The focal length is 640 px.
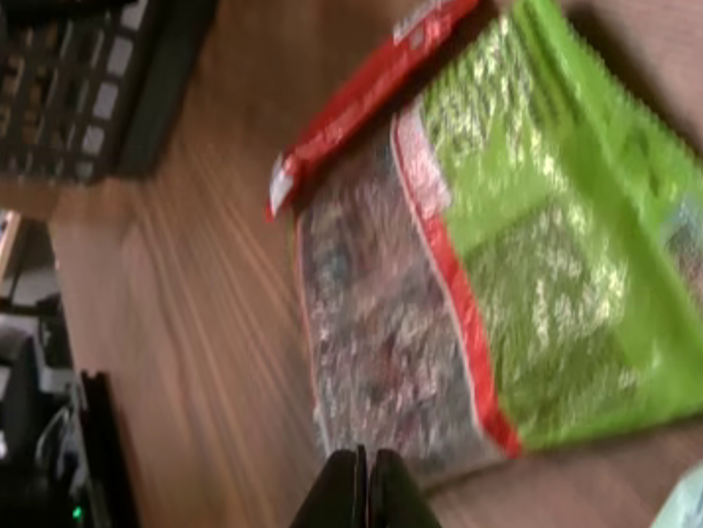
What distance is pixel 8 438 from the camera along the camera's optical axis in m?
2.310

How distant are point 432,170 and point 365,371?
0.239 feet

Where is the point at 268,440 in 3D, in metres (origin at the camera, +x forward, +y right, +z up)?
(0.313, -0.040, -0.085)

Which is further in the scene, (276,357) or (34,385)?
(34,385)

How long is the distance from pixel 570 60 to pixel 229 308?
0.812 ft

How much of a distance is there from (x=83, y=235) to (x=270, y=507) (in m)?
0.479

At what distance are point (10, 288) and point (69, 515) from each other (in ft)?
7.176

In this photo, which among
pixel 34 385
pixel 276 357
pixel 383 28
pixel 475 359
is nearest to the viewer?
pixel 475 359

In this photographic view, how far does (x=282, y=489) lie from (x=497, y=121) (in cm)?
19.4

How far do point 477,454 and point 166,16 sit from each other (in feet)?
1.351

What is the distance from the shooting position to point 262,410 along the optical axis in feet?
1.061

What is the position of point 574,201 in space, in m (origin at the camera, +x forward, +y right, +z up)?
(0.175, 0.062, 0.017)

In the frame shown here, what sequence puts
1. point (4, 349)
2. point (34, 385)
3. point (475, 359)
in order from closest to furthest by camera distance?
1. point (475, 359)
2. point (34, 385)
3. point (4, 349)

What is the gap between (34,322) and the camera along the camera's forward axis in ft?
7.858

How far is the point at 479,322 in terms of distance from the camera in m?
0.193

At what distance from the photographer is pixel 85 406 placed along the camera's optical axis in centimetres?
50.6

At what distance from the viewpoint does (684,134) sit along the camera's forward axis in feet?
0.549

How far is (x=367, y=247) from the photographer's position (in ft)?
0.763

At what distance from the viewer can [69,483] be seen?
45.8cm

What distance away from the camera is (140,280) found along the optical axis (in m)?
0.509

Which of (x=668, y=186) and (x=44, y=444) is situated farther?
(x=44, y=444)

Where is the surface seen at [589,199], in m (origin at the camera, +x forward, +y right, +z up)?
(0.172, 0.065, 0.017)

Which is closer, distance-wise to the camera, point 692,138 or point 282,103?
point 692,138
